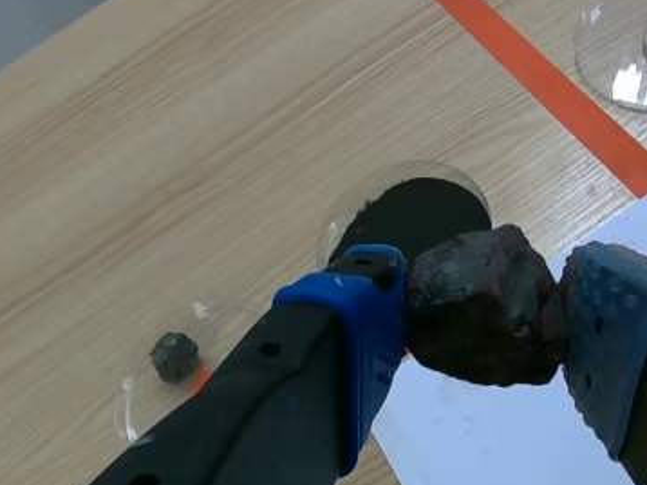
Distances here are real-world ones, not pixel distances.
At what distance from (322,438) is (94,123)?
417 mm

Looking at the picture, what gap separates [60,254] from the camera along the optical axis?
43.9 cm

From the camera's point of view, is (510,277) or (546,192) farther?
(546,192)

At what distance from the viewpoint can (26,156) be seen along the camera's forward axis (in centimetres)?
49.9

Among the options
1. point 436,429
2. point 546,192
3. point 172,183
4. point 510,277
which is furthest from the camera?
point 172,183

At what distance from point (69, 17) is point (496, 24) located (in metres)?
0.90

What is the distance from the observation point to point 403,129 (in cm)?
38.6

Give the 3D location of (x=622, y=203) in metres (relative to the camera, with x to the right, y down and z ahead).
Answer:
(0.137, -0.018, 0.313)

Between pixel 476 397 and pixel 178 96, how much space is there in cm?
28.3

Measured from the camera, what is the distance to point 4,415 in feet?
1.29

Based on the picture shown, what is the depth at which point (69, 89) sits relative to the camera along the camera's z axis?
1.703 feet

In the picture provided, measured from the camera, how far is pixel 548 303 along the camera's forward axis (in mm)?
138

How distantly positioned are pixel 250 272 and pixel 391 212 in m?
0.08

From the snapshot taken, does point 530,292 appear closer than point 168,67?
Yes

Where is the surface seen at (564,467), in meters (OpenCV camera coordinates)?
(0.095, 0.089, 0.266)

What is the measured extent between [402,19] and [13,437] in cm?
31.5

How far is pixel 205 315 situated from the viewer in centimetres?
37.4

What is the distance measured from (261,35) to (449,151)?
0.17 metres

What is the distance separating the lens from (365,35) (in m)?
0.43

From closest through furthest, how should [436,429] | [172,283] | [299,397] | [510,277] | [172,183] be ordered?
[299,397] < [510,277] < [436,429] < [172,283] < [172,183]

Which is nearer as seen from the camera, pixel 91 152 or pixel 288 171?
pixel 288 171

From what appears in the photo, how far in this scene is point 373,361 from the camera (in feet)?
0.42

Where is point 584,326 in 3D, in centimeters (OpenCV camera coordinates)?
(5.1, 1.6, 13.2)
